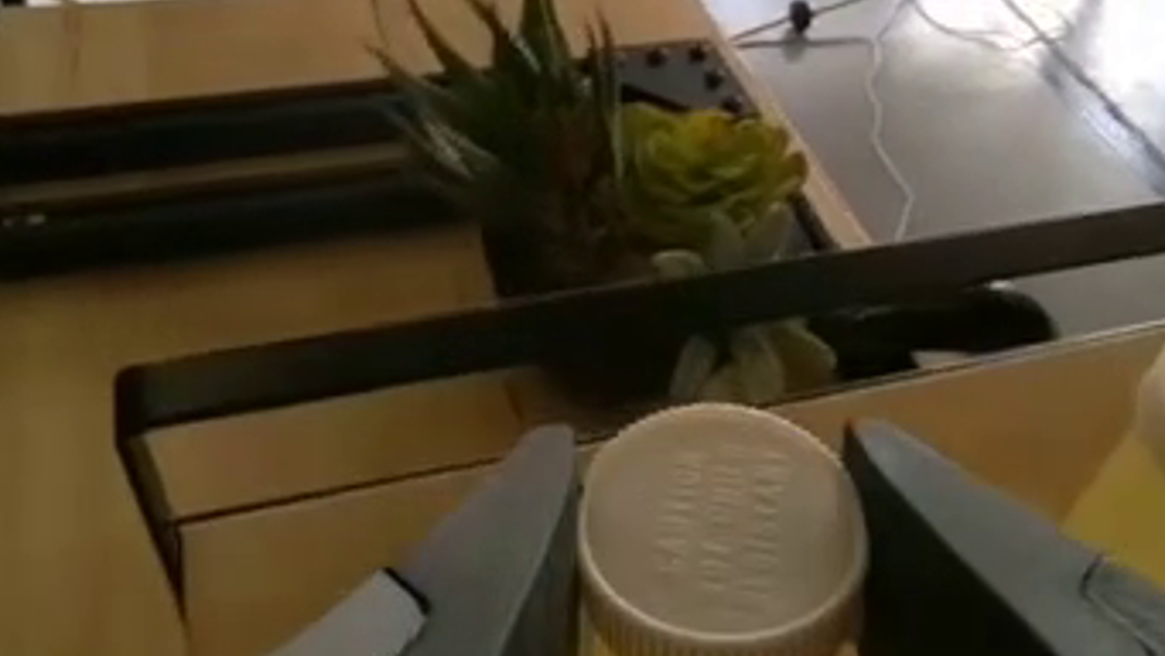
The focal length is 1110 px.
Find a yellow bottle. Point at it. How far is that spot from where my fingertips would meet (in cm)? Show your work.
Where the fingertips would meet: pixel (720, 469), depth ≈ 10.9 cm
Yellow bottle: pixel (722, 524), depth ≈ 9.4 cm
Ahead = object depth - fingertip depth = 9.4 - 10.9 = -1.5 cm
Right of the fingertips ≈ -0.1 cm
Down from the fingertips ≈ 0.2 cm
Total distance = √(ahead² + right² + down²) = √((-1.5)² + (-0.1)² + 0.2²) = 1.5 cm
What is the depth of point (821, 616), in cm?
8.8
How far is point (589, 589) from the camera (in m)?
0.090
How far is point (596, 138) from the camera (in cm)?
32.3
